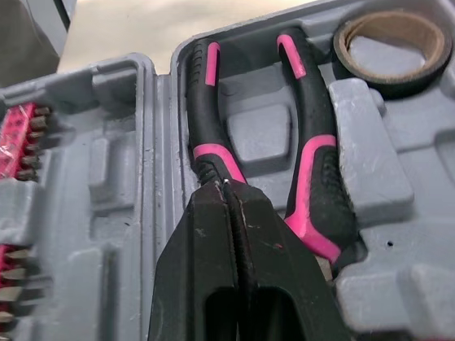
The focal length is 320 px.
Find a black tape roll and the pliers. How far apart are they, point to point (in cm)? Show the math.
Black tape roll: pixel (407, 27), depth ≈ 13.1 cm
Pliers: pixel (235, 268), depth ≈ 5.9 cm
Difference across the image ≈ 11.1 cm
Depth difference = 13.1 - 5.9 = 7.2 cm
Distance = √(difference across the image² + depth difference²) = √(11.1² + 7.2²) = 13.2 cm
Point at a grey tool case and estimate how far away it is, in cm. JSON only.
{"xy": [98, 220], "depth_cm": 13.7}
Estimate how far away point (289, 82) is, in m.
0.14
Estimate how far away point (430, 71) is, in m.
0.12
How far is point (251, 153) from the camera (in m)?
0.13
